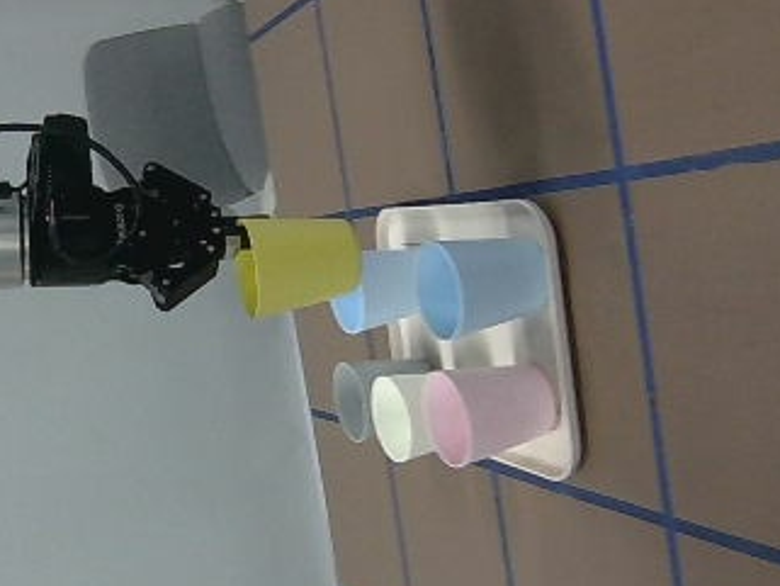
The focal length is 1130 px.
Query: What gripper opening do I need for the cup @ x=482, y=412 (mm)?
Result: About 64 mm.
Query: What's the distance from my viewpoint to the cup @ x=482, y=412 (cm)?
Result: About 84.6 cm.
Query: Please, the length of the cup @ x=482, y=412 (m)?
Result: About 0.099 m.
